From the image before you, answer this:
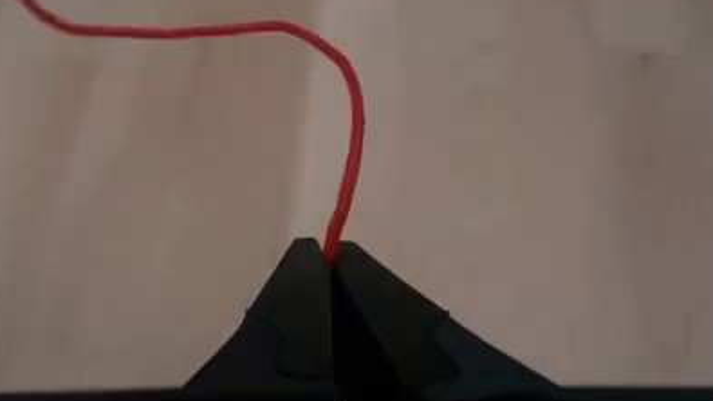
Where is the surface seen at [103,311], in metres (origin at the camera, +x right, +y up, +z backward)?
(-0.085, -0.038, -0.191)

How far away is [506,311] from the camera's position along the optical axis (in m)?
0.221

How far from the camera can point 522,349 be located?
0.217 m

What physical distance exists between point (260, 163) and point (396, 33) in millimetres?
85

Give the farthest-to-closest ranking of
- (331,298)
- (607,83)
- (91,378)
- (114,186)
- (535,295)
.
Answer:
1. (607,83)
2. (535,295)
3. (114,186)
4. (91,378)
5. (331,298)

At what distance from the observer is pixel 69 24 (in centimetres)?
22.3

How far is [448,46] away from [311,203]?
9.5 cm

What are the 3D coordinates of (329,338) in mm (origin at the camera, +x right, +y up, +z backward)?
(-3, -16, -70)

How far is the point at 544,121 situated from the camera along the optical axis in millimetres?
252

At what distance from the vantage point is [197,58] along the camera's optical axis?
229mm

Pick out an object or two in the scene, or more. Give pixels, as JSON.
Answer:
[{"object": "cords", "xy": [172, 31]}]

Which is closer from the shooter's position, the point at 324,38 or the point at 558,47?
the point at 324,38

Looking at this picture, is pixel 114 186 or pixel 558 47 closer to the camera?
pixel 114 186

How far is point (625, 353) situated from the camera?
22.5 centimetres

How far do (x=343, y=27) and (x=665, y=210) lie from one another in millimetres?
148

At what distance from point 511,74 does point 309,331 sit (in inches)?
8.31

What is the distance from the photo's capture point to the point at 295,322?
0.238 feet

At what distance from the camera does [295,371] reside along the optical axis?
0.061 m
